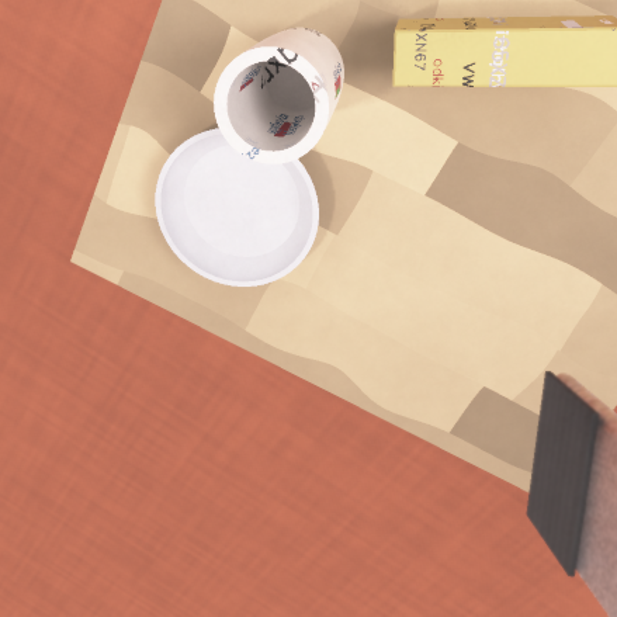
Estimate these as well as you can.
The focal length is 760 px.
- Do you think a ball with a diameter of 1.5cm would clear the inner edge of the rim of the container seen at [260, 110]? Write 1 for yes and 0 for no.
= 1
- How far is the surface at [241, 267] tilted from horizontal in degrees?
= 50
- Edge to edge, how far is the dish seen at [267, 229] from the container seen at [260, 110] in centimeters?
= 0.7
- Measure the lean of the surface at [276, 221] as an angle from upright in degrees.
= 90
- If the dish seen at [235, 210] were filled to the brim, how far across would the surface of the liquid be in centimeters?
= 6.8
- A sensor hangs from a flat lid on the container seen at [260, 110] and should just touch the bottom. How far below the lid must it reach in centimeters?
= 5.7
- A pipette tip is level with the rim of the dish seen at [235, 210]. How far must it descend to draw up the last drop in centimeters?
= 1.1
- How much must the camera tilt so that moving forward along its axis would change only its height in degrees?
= 29
